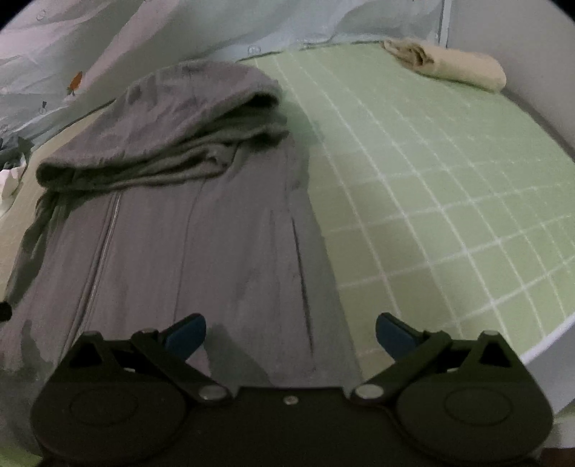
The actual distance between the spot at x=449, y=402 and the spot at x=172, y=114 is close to 329 mm.
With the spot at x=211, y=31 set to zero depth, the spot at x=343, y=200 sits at -189 mm.
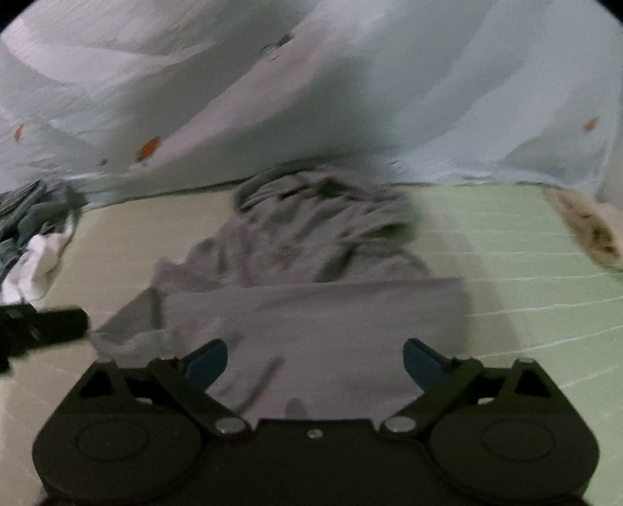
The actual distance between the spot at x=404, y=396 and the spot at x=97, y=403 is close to 195 mm.
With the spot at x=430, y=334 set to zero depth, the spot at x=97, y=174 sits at 223 mm.
